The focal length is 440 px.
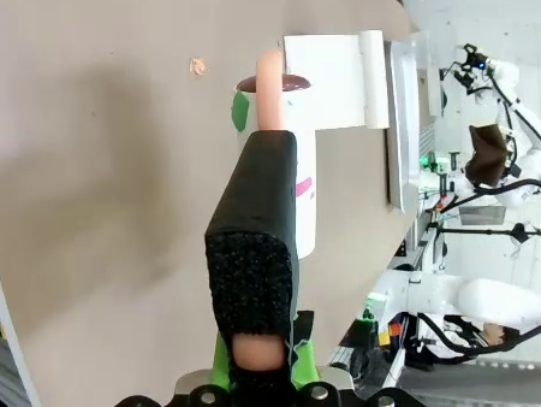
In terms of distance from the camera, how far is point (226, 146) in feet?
1.153

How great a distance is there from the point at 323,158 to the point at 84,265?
37.0 cm

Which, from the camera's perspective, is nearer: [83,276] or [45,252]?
[45,252]

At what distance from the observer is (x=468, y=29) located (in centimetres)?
337.0

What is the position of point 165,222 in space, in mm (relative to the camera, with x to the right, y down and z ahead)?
(-71, 13, 288)

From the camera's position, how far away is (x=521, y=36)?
3.145 m

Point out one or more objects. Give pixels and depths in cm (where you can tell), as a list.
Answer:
- white roller (301, 165)
- crumb (195, 65): 30.8 cm

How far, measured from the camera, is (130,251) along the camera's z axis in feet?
0.856

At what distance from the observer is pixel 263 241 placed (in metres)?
0.095

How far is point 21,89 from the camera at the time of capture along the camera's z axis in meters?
0.187

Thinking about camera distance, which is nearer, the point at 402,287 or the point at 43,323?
the point at 43,323

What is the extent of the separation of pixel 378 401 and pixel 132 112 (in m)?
0.222

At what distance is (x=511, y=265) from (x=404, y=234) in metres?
3.221

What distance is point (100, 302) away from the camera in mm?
239

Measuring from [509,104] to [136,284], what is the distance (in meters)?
2.019

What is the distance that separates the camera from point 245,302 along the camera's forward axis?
0.101m

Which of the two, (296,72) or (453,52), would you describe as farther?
(453,52)

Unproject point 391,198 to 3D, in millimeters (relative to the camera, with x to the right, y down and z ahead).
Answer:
(247, -11, 869)
